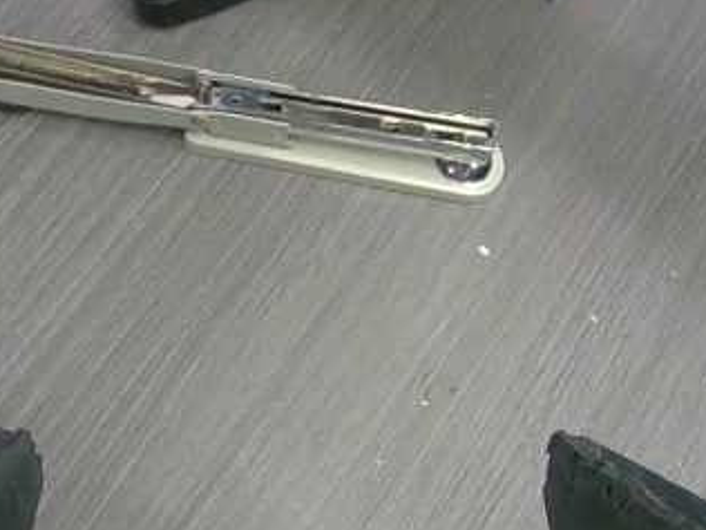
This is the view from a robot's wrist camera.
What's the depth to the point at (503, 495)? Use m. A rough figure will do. 0.39 metres from the camera.
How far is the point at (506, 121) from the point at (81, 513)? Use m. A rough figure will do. approx 0.27 metres
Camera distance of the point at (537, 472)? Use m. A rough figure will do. Around 0.40 metres.
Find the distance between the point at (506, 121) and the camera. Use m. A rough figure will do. Somewhere near 0.45 metres.
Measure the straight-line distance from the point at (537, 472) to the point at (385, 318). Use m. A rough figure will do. Somewhere around 0.10 metres.
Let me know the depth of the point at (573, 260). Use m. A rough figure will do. Estimated at 0.43 metres.
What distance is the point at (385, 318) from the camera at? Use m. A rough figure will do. It's roughly 0.41 metres from the lens.
